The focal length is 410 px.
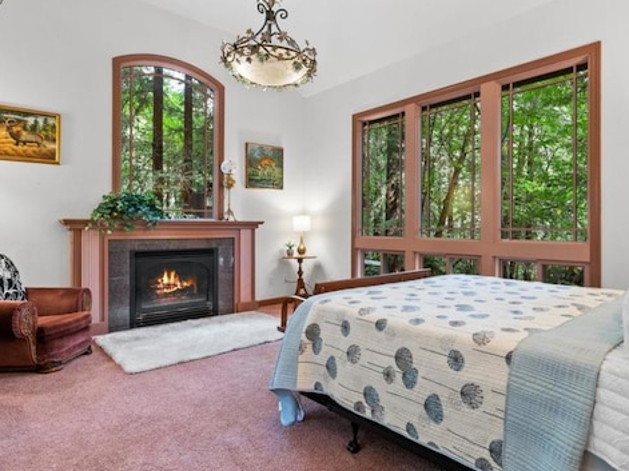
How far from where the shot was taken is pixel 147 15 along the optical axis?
4.68m

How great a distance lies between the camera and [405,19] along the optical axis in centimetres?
401

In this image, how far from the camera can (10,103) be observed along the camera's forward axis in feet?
13.1

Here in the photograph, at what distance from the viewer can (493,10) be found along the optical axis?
3499 millimetres

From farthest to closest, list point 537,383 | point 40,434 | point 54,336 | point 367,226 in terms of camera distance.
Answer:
point 367,226
point 54,336
point 40,434
point 537,383

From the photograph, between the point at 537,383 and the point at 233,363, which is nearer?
the point at 537,383

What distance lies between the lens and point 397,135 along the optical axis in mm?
4788

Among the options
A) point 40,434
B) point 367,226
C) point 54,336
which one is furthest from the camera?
point 367,226

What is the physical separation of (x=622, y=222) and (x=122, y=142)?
16.0ft

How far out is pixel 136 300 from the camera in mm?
4634

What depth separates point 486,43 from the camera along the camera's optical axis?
3.70 meters

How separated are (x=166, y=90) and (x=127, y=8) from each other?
90 cm

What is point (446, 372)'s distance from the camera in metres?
1.51

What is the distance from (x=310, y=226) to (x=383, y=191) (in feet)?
4.37

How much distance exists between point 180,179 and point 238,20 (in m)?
2.04

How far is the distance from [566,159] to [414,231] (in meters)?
1.71

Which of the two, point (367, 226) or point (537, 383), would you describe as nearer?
point (537, 383)

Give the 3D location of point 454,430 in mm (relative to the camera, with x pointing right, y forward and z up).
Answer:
(519, 1480, -713)

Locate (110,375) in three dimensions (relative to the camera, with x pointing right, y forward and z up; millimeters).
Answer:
(-1505, 3221, -1037)

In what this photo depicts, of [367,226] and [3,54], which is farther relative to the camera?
[367,226]

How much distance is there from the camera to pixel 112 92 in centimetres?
451

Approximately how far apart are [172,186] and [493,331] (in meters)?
4.31

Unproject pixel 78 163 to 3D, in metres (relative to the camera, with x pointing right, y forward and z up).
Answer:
(-2.40, 4.35, 0.75)
